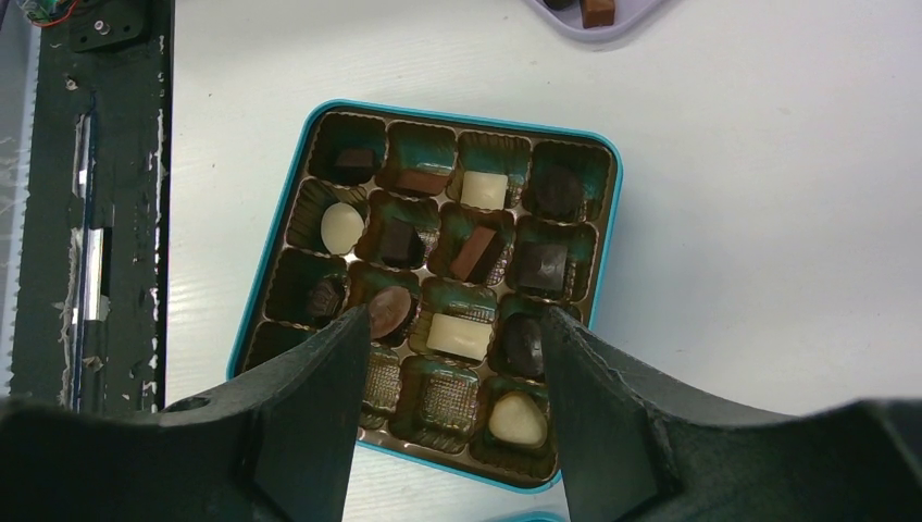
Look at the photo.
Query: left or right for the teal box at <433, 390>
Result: left
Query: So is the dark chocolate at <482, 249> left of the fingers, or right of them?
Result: right
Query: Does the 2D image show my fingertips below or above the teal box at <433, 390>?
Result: above
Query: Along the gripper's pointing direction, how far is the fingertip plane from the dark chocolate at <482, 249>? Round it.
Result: 10 cm
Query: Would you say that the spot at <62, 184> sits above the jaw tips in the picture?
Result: yes
